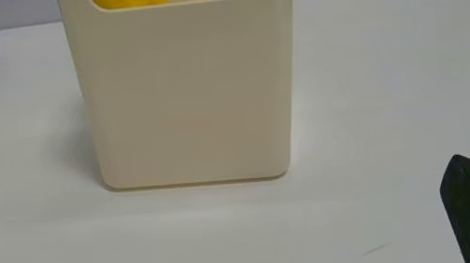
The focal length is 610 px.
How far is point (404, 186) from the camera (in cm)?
32.7
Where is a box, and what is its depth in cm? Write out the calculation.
Location: (183, 63)
Opposite edges: (79, 84), (291, 43)
Size in the image = √((291 − 79)² + (84 − 43)²) = 216 px
Actual size ≈ 10.8 cm
Distance = focal length × actual size / size in the image = 610 × 10.8 / 216 = 30.5 cm
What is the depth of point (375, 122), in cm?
38.7
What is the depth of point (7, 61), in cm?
58.2
